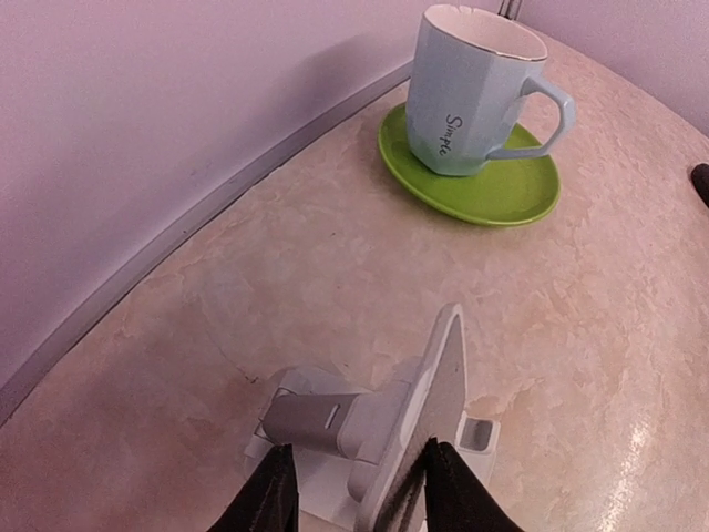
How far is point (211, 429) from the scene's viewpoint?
172mm

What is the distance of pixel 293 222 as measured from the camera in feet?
0.819

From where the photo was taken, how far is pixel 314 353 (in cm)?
20.2

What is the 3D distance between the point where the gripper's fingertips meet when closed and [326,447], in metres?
0.011

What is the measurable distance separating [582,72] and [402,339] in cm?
53.9

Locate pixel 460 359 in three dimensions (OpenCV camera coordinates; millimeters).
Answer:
(32, 28, 115)

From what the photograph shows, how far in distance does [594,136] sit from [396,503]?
438 mm

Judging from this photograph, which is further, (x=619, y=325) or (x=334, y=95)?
(x=334, y=95)

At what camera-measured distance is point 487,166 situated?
29.6cm

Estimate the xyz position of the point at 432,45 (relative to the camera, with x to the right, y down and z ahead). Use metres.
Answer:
(0.045, -0.130, 0.204)

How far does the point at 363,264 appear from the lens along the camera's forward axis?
23.7cm

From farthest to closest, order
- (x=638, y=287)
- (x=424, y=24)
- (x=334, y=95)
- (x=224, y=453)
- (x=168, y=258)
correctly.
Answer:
(x=334, y=95)
(x=638, y=287)
(x=168, y=258)
(x=424, y=24)
(x=224, y=453)

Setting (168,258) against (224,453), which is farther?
(168,258)

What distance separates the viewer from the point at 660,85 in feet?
1.732

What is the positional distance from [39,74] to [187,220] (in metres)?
0.143

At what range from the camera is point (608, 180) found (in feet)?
1.064

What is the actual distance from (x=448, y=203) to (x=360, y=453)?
0.679ft

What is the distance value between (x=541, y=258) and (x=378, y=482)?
22.9 centimetres

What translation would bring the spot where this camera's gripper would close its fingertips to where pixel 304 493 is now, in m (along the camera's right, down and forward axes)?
(-0.025, 0.055, 0.066)

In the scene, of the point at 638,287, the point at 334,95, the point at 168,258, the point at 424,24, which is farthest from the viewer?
the point at 334,95

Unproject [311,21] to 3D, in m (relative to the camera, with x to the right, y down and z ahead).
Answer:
(-0.033, -0.181, 0.250)

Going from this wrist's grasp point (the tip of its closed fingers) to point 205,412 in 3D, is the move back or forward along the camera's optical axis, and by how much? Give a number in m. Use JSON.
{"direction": "forward", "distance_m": 0.082}

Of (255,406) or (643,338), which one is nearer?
(255,406)

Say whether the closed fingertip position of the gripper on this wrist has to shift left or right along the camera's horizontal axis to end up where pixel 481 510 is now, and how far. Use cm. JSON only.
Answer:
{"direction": "right", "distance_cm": 2.2}

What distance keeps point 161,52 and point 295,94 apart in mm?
135

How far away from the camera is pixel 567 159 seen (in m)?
0.332

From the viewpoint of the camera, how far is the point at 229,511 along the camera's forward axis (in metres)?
0.062
